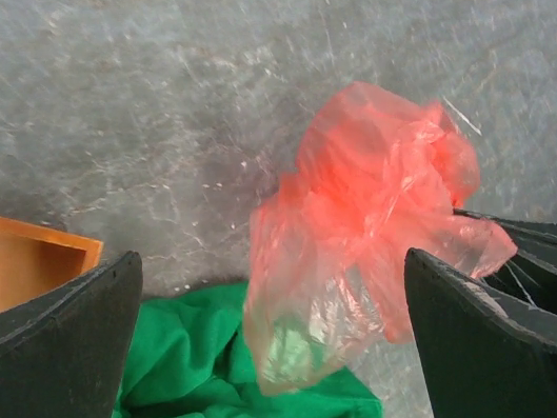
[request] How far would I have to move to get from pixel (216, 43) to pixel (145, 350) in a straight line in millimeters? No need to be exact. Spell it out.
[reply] Two hundred twenty-one millimetres.
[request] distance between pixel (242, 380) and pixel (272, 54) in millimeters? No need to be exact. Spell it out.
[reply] Two hundred forty-nine millimetres.
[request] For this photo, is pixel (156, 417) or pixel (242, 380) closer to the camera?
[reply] Pixel (156, 417).
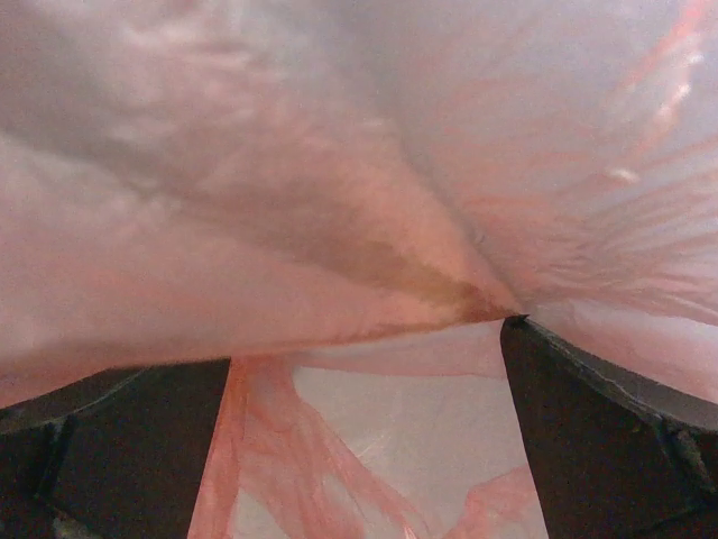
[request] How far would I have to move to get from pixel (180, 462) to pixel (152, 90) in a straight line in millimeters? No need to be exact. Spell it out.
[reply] One hundred four millimetres.
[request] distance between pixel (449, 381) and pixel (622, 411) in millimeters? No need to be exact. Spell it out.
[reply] One hundred six millimetres.
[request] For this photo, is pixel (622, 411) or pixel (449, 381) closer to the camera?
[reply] Pixel (622, 411).
